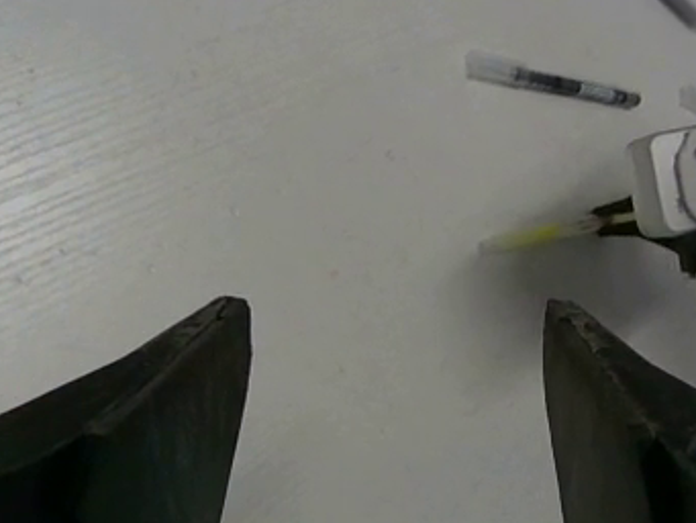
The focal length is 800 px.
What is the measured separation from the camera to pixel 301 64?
1.255ft

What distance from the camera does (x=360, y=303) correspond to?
0.377 m

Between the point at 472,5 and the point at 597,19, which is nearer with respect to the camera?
the point at 472,5

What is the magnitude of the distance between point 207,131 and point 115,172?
4.5cm

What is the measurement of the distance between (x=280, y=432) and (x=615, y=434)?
270 mm

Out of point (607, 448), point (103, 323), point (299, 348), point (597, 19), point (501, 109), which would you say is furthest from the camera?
point (597, 19)

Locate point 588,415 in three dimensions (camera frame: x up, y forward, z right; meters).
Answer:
(-0.020, 0.101, 0.031)

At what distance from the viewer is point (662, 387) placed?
96 millimetres

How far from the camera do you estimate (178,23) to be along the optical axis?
0.353m

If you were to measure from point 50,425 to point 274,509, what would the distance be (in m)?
0.263

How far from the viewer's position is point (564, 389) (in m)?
0.119

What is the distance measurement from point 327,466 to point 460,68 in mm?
223

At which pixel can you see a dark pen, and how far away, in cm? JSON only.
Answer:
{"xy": [554, 84], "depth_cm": 46.4}

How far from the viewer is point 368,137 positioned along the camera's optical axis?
0.395 metres

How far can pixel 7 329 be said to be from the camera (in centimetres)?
29.9

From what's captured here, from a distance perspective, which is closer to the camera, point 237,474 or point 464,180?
point 237,474

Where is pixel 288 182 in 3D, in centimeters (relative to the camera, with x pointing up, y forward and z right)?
(3.6, 36.8, -2.6)

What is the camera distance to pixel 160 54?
0.346 meters
